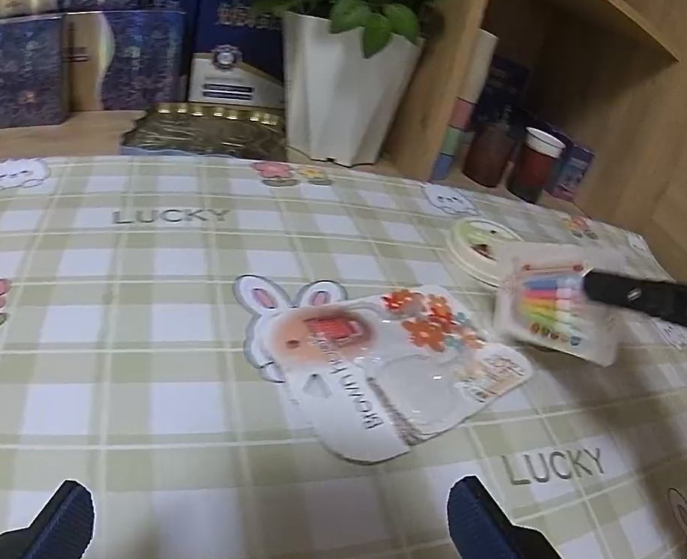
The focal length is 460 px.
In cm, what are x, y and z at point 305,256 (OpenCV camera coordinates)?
(-2.8, -1.7, 34.7)

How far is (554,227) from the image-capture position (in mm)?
590

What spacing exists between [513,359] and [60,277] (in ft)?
1.047

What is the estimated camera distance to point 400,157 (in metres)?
0.631

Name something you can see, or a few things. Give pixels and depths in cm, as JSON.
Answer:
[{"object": "round cream lid", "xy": [476, 244], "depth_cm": 40.6}, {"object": "checked tablecloth", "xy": [119, 380], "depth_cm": 21.1}, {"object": "small white packet", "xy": [547, 312], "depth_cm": 28.1}]

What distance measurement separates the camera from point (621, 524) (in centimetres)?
22.3

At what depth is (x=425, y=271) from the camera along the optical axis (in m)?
0.379

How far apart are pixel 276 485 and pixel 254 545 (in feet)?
0.104

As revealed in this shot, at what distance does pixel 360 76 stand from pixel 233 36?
11.17 inches

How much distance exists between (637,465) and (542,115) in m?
0.824

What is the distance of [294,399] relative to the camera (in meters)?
0.233

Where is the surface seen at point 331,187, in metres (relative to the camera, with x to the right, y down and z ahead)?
(-0.010, -0.093, 0.464)

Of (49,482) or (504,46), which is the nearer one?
(49,482)

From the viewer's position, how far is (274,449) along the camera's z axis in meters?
0.206

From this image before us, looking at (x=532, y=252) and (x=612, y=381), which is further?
(x=612, y=381)

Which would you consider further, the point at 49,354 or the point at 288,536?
the point at 49,354

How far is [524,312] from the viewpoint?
0.976 feet

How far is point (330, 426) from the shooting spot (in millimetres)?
225
